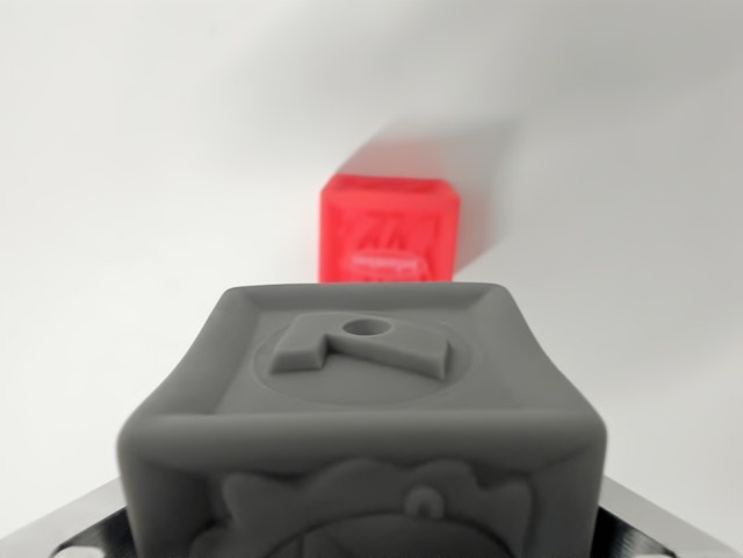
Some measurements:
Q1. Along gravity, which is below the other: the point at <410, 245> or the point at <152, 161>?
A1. The point at <152, 161>.

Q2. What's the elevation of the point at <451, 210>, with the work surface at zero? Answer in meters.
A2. 0.050 m.

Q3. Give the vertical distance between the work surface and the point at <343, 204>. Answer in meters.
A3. 0.050 m.

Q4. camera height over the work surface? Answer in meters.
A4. 0.276 m.

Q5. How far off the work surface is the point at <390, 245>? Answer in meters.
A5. 0.050 m.

